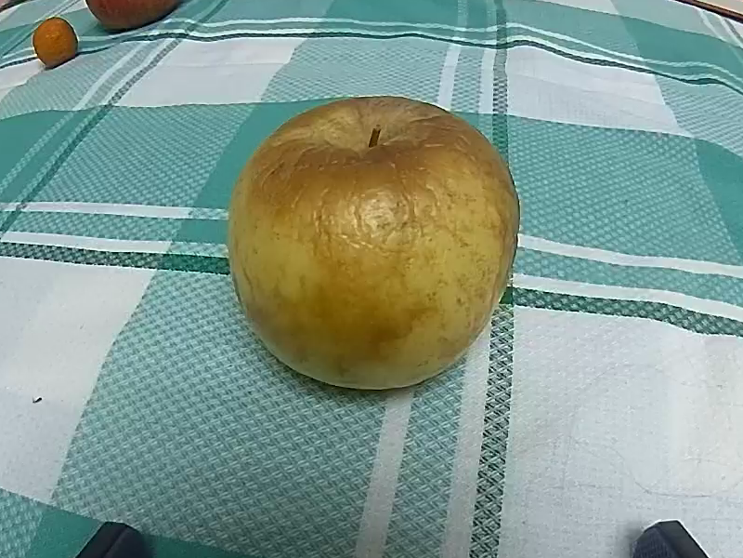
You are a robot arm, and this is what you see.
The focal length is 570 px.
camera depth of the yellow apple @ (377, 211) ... 98 mm
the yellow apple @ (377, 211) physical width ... 58 mm
